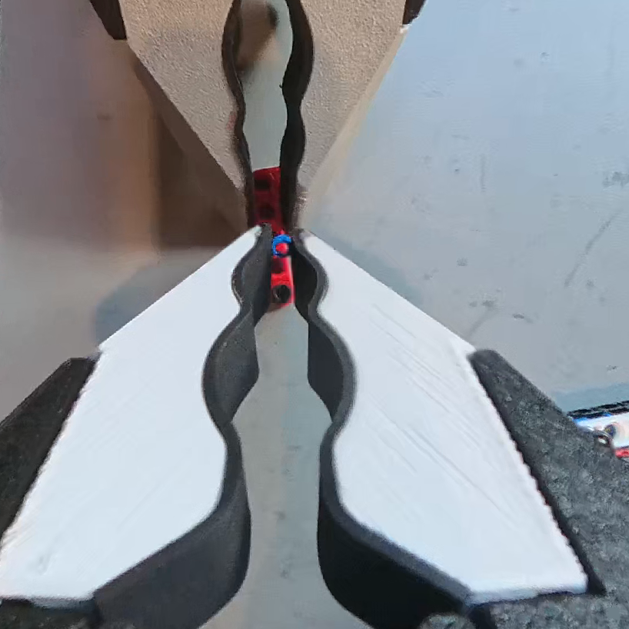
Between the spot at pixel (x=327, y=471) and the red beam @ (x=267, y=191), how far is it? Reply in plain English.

Estimated: 11 centimetres.

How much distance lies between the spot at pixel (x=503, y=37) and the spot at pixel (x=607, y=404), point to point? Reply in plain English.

My estimate is 11 centimetres.

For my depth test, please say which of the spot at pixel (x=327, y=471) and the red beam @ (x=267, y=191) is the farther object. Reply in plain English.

My answer is the red beam @ (x=267, y=191).

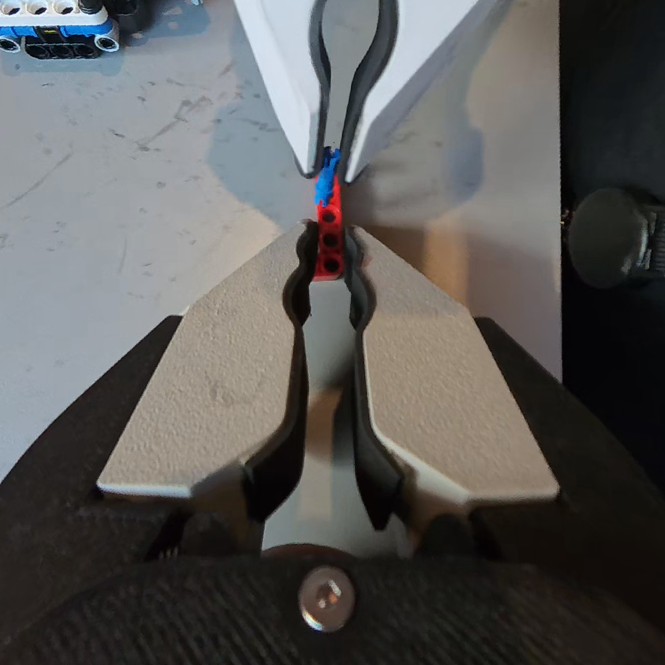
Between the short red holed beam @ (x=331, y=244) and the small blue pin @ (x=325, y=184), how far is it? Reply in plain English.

Estimated: 2 centimetres.

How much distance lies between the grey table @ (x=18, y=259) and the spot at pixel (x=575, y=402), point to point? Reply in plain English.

My estimate is 16 centimetres.

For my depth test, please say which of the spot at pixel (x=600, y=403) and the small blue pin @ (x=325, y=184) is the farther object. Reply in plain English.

My answer is the spot at pixel (x=600, y=403).

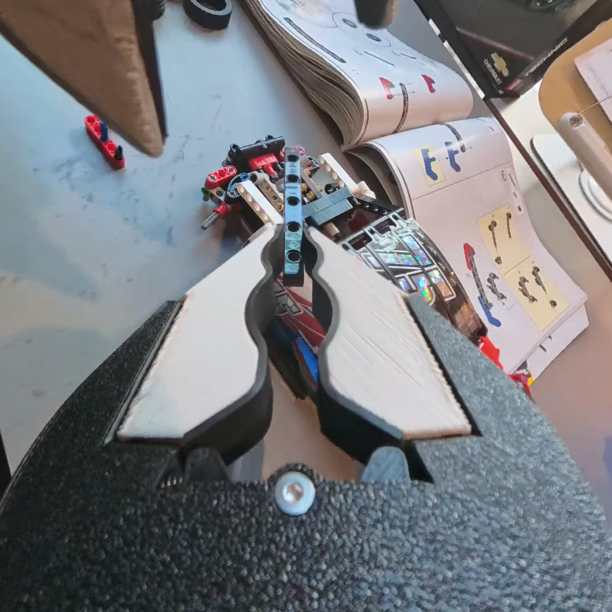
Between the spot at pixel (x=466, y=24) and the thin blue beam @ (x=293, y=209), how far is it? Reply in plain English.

Estimated: 58 centimetres.

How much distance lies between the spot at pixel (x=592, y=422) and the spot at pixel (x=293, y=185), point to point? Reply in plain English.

My estimate is 35 centimetres.

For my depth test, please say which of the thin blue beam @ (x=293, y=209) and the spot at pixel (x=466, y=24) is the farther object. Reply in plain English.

My answer is the spot at pixel (x=466, y=24).

